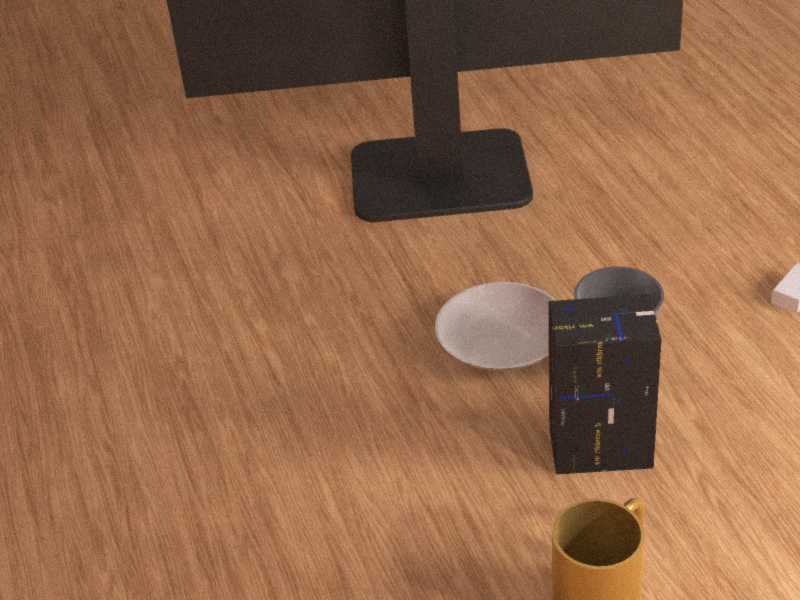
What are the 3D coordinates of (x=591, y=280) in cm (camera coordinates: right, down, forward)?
(19.8, -2.0, 143.0)

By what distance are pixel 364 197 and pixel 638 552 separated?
698 mm

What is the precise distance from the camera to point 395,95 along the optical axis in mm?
1904

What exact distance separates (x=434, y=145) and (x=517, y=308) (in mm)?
266

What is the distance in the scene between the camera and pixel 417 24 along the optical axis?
157.4 cm

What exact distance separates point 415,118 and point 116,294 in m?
0.409

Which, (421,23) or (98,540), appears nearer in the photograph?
(98,540)

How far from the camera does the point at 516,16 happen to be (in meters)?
1.605

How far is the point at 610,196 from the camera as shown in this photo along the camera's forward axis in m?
1.686

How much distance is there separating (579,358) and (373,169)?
1.917 feet

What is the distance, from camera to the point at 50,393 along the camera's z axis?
1486 millimetres

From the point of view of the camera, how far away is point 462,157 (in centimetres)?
175.7

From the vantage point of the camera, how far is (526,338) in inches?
58.72

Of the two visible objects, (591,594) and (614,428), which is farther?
(614,428)

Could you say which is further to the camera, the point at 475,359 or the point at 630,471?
the point at 475,359

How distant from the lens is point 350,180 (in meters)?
1.754

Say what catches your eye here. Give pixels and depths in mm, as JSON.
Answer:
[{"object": "box", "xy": [603, 383], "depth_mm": 1265}, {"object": "mug", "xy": [598, 545], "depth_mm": 1224}]

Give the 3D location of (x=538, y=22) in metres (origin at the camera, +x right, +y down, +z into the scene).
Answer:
(0.161, -0.323, 1.611)
